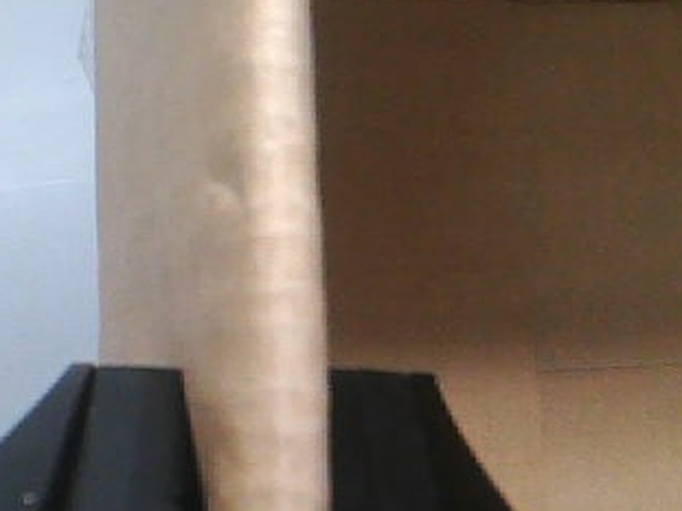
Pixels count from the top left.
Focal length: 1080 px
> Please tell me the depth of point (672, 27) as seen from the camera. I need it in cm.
39.9 cm
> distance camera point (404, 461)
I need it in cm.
9.4 cm
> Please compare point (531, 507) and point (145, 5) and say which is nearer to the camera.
point (145, 5)
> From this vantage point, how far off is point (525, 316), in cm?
35.5 cm
